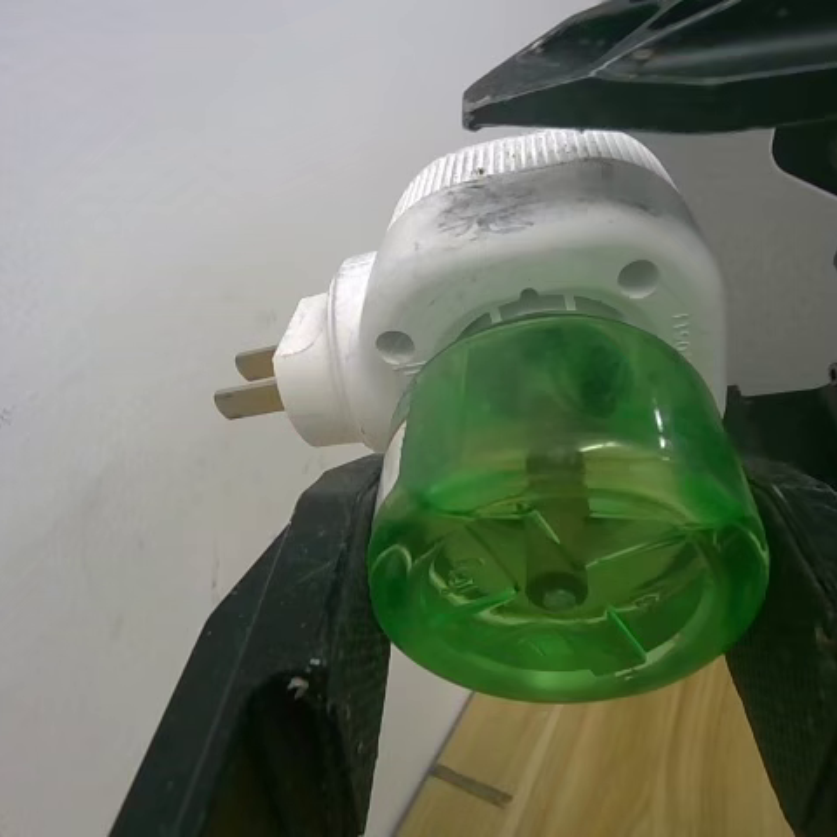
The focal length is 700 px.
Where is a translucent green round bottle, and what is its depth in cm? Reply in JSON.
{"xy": [569, 539], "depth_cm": 6.7}
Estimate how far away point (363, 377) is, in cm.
9.5
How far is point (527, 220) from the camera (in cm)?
8.2
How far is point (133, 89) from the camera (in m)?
0.18
